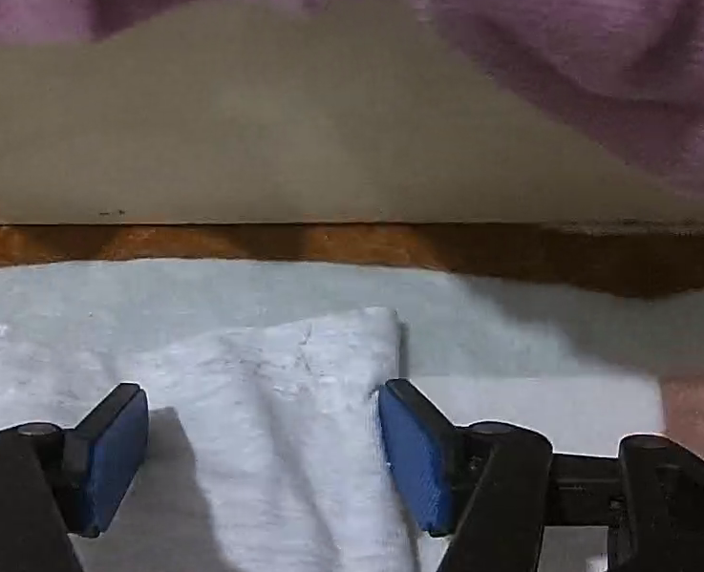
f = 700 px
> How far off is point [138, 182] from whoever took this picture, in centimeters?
Roughly 15.9 centimeters.
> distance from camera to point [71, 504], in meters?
Around 0.093 meters.
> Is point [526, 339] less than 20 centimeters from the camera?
yep
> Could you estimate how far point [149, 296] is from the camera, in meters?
It's about 0.168 meters away.
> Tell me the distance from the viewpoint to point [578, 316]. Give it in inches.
Maybe 6.1 inches.
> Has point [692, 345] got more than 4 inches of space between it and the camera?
yep
